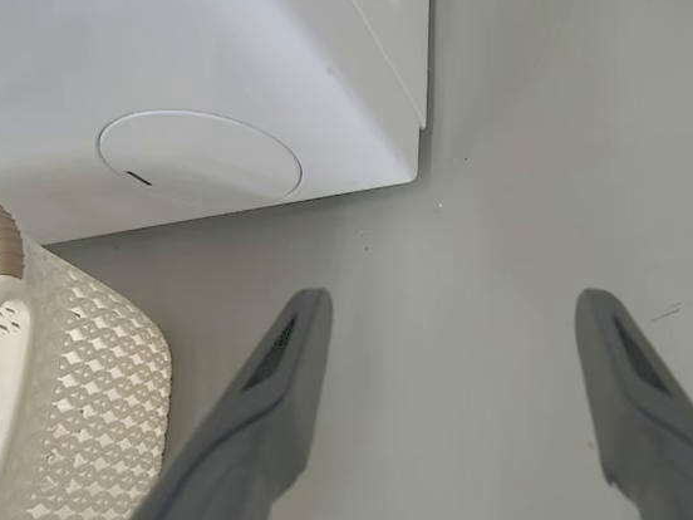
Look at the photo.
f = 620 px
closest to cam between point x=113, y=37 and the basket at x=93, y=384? point x=113, y=37
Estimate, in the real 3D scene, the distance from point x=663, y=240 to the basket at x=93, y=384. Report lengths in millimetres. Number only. 303
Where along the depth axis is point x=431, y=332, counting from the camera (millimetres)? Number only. 343
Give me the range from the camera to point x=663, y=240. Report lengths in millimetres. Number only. 302
